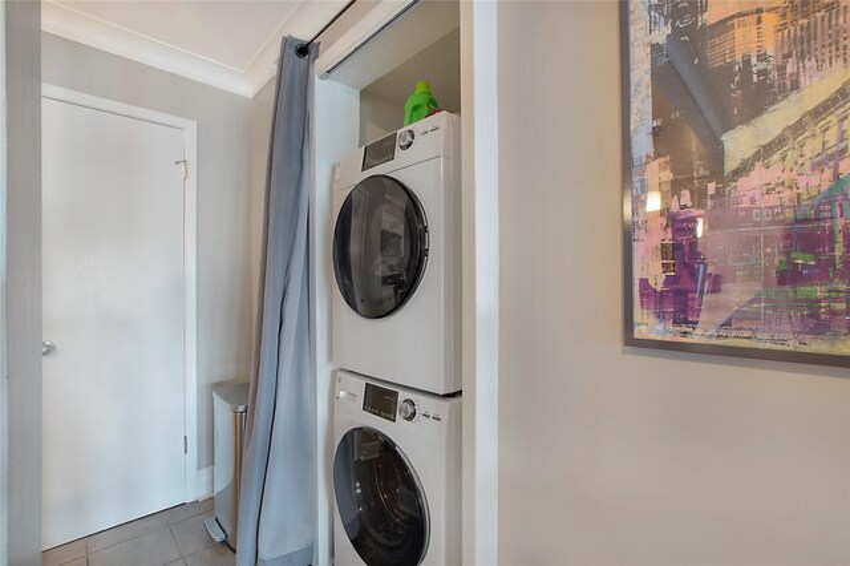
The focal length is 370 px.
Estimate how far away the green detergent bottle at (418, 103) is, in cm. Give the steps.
Edge pixels: (419, 81), (419, 120)
True size ≈ 15.4 cm
Apparent size = 120 - 81 = 39 px
Distance = focal length × true size / apparent size = 370 × 15.4 / 39 = 146.1 cm
